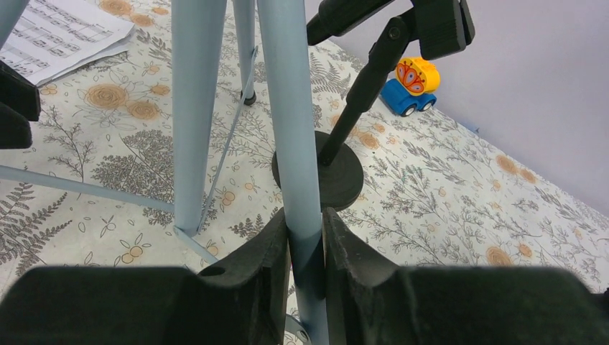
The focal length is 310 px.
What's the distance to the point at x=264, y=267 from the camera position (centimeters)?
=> 8
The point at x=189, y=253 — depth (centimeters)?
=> 27
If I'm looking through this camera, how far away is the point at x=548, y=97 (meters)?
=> 0.46
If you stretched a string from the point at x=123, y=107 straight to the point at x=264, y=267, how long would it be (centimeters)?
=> 34
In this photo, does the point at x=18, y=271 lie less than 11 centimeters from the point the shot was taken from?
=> No.
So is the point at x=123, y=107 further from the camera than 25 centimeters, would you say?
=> Yes.
